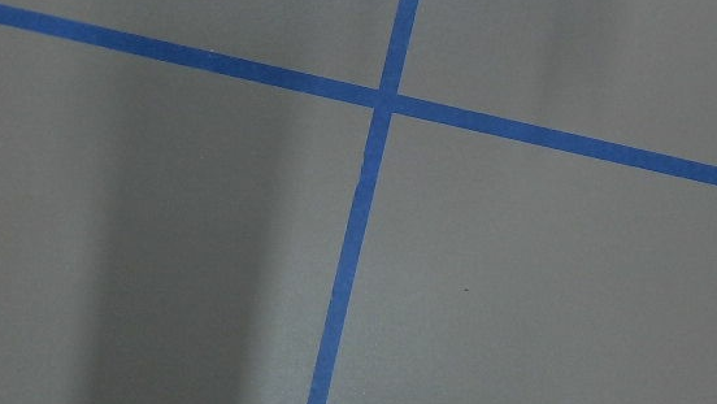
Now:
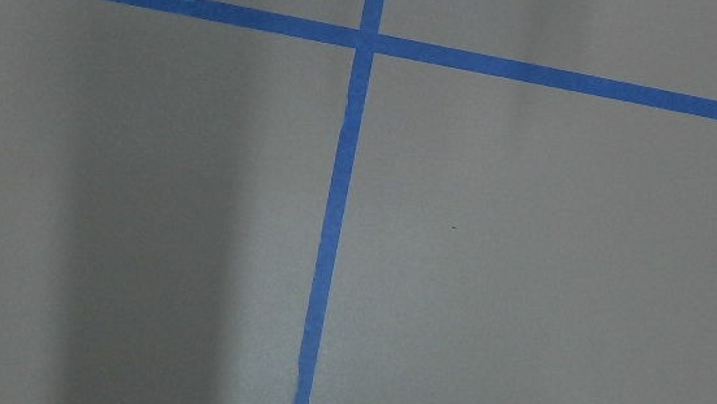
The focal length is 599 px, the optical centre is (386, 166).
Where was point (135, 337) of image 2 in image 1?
[142, 386]
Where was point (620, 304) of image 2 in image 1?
[633, 374]
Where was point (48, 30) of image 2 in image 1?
[75, 81]
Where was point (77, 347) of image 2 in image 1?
[84, 394]
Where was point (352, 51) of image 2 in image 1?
[371, 110]
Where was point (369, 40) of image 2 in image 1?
[388, 101]
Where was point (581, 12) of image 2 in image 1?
[600, 79]
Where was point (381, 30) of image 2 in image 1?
[400, 91]
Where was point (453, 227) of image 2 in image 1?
[465, 289]
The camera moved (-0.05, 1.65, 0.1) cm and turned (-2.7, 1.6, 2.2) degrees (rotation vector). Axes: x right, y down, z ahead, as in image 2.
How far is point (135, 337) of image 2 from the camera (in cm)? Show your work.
In image 1: (142, 386)
Lens distortion: small
Without the rotation = (142, 386) rotated by (2.7, -1.6, -2.2) degrees = (135, 366)
Parallax in y = 366 - 337 = 29 px
Pixels from centre = 366 - 166 = 200 px
Depth = (focal length × move down - pixels from centre × move ahead) / parallax = (599 × 1.65 - 200 × 0.1) / 29 = (988.35 - 20) / 29 = 968.35 / 29 = 33.4 cm
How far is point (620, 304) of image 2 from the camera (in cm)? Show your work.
In image 1: (633, 374)
Lens distortion: small
Without the rotation = (633, 374) rotated by (2.7, -1.6, -2.2) degrees = (617, 332)
Parallax in y = 332 - 304 = 28 px
Pixels from centre = 332 - 166 = 166 px
Depth = (focal length × move down - pixels from centre × move ahead) / parallax = (599 × 1.65 - 166 × 0.1) / 28 = (988.35 - 16.6) / 28 = 971.75 / 28 = 34.7 cm
